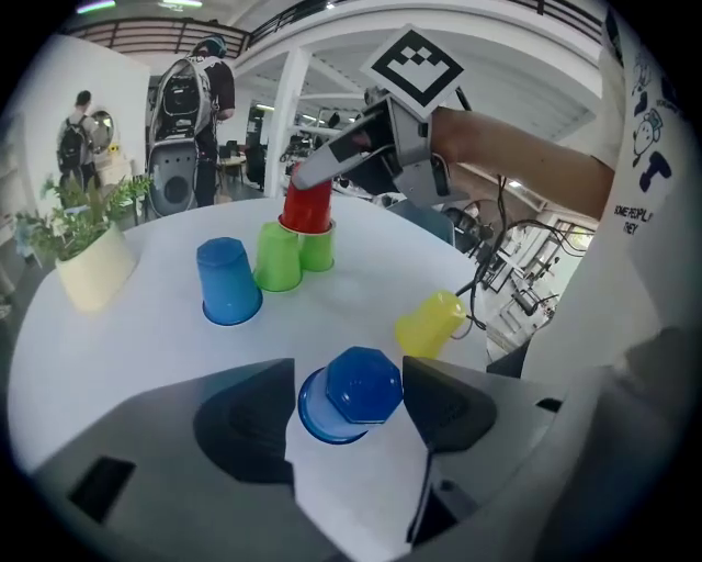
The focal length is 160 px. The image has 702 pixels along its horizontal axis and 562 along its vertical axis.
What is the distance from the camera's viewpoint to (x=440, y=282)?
1.163 feet

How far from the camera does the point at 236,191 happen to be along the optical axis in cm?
248.8

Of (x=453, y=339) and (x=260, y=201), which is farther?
(x=260, y=201)

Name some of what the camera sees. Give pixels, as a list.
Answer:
- upside-down blue cup (352, 394)

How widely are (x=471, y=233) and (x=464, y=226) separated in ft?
0.385

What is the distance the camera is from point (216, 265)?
12.2 centimetres

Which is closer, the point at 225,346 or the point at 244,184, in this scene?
the point at 225,346

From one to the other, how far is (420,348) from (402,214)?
741mm

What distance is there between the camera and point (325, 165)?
13.0 centimetres

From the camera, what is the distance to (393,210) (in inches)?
31.31

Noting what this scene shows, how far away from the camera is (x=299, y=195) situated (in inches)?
6.34

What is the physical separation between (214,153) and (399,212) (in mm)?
1211

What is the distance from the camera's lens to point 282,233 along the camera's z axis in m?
0.185

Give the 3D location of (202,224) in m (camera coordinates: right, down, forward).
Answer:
(-0.312, -0.112, 0.284)

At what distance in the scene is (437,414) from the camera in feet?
0.178

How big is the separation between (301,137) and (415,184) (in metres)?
2.883

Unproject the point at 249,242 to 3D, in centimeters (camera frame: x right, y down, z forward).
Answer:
(-18.3, -6.4, 28.5)

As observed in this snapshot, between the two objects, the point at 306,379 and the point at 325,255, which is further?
the point at 325,255
